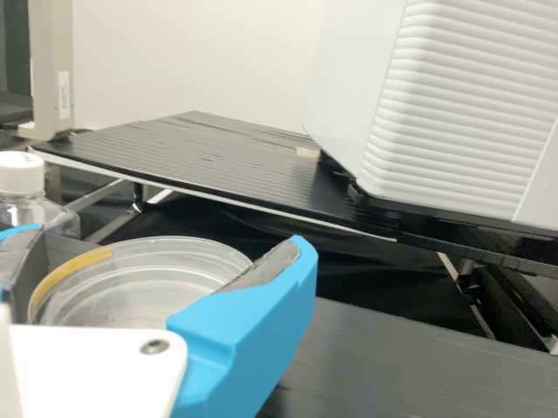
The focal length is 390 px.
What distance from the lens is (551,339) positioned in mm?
413

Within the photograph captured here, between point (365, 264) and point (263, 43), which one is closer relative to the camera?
point (365, 264)

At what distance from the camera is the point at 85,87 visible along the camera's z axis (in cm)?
108.3

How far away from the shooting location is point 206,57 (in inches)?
39.62

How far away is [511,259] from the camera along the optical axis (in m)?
0.380

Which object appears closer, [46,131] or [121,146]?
[46,131]

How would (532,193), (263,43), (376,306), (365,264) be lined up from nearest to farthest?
(532,193), (376,306), (365,264), (263,43)

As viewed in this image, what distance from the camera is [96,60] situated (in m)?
1.052

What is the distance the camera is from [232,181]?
1.426ft

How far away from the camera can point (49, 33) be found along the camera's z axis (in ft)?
1.205

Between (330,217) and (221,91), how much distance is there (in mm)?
736

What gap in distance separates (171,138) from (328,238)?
0.359 m

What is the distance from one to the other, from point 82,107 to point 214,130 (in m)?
0.571

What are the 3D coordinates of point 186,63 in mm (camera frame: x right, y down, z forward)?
(-239, -375, 1019)

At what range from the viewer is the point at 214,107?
1045 mm

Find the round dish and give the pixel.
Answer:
(175, 271)

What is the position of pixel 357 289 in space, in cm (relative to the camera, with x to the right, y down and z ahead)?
(12.1, 12.6, 60.8)

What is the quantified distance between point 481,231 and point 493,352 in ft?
0.788
